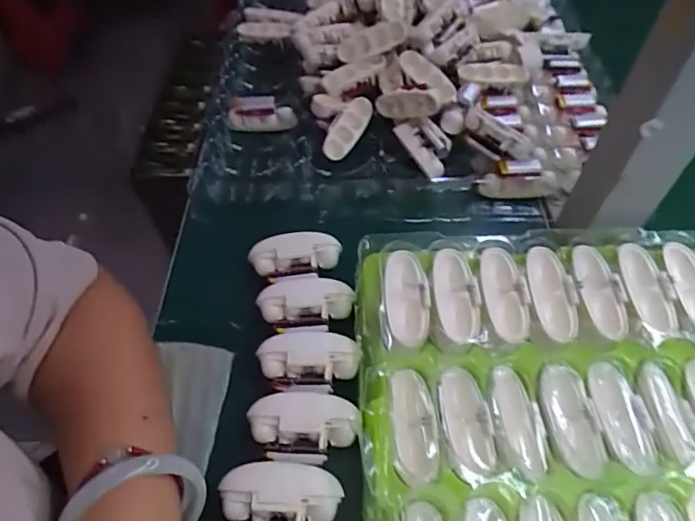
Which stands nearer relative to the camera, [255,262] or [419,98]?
[255,262]

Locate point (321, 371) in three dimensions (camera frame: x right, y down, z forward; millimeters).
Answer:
(-16, 69, 306)

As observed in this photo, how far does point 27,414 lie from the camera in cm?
26.3

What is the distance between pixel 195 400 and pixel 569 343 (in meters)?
0.235

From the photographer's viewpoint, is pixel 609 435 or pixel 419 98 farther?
pixel 419 98

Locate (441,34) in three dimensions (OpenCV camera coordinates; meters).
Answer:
(0.087, -0.210, 0.456)

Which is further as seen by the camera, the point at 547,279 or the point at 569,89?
the point at 569,89

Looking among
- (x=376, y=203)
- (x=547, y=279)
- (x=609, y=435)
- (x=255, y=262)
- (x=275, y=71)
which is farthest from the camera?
(x=275, y=71)

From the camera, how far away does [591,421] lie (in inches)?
11.20

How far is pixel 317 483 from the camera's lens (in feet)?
0.874

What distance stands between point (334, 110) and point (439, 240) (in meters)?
0.175

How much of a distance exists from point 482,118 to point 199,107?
1.131 metres

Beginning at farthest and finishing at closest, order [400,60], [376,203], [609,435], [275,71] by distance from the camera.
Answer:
[275,71] > [400,60] > [376,203] > [609,435]

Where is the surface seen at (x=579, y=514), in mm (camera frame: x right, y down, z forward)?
(121, 133, 254)

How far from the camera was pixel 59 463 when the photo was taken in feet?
0.866

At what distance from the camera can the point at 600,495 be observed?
259mm

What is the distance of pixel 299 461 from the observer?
27.8 centimetres

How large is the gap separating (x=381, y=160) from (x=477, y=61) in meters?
0.150

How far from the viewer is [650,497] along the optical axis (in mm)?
256

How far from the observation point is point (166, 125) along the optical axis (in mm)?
1323

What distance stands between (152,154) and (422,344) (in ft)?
3.750

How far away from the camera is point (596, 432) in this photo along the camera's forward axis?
0.281 meters

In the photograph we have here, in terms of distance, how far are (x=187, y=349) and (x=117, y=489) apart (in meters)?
0.139
